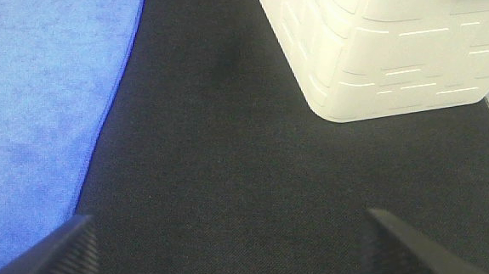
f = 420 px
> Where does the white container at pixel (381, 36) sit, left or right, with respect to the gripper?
right
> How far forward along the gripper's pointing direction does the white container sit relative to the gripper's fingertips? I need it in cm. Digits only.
26.3
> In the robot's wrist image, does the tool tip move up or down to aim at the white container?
up
